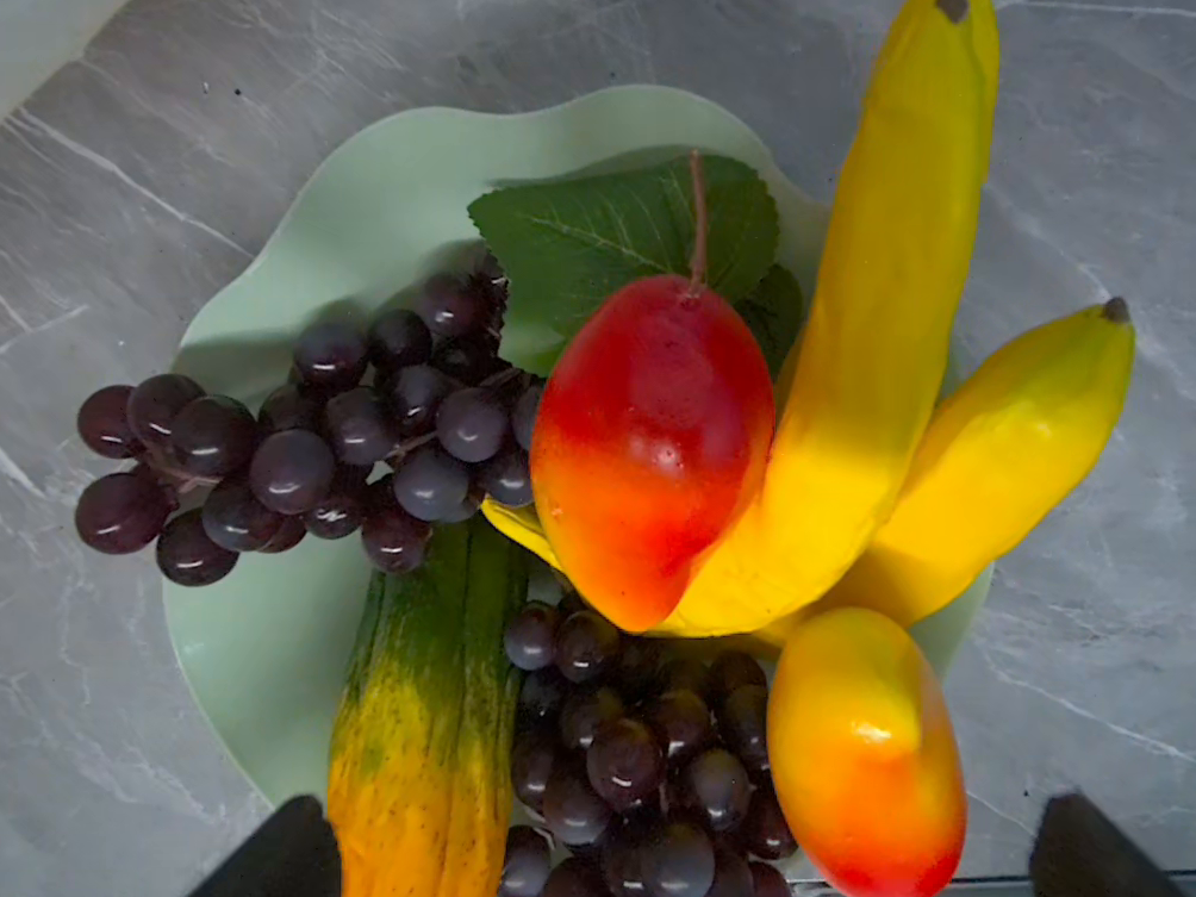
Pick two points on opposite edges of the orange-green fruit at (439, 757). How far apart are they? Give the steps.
Physical span ~ 4.6 cm
Edges: (330, 750), (509, 762)
Span in the image = sqrt((509 - 330)**2 + (762 - 750)**2) = 179 px
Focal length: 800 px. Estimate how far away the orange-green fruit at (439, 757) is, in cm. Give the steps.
Distance = focal length * physical span / span in the image = 800 * 4.6 / 179 = 20.6 cm
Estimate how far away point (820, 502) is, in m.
0.167
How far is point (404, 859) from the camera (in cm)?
19.5
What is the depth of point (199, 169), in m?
0.261
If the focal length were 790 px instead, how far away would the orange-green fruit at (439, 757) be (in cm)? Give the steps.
Distance = focal length * physical span / span in the image = 790 * 4.6 / 179 = 20.3 cm
